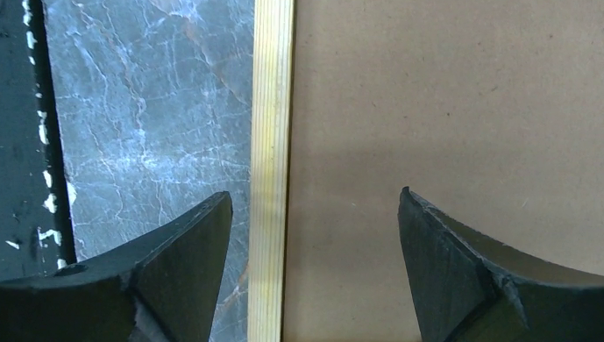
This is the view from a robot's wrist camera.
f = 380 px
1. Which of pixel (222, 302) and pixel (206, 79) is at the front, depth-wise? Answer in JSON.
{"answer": "pixel (206, 79)"}
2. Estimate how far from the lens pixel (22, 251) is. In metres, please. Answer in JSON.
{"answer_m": 0.190}
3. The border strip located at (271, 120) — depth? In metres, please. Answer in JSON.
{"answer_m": 0.157}
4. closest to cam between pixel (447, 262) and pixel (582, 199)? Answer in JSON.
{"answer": "pixel (447, 262)"}
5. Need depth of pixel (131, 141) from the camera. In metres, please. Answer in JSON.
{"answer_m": 0.177}
